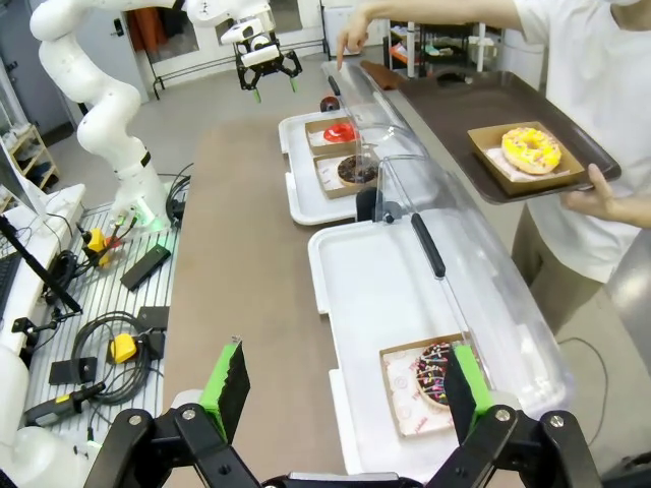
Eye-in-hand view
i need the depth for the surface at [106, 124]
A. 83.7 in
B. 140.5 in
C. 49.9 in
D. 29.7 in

D.

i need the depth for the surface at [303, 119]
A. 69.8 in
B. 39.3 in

B.

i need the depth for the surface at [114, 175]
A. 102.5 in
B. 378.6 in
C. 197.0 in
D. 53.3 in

A.

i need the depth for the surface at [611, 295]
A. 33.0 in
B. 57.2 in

B.

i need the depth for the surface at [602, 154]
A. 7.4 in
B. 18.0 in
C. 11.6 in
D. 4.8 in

B.

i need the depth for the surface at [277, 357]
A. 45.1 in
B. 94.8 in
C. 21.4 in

C.

